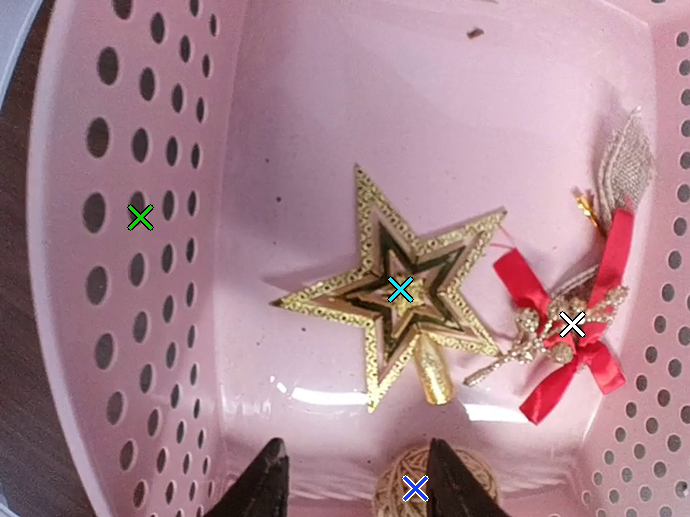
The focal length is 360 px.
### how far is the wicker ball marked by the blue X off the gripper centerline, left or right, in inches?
0.9in to the right

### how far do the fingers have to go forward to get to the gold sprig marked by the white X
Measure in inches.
1.7in

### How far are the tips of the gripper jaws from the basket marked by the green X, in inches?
3.4in

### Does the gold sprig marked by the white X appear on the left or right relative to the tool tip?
right

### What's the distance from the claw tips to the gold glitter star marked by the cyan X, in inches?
2.5in

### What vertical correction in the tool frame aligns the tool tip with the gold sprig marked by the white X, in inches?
0.6in up

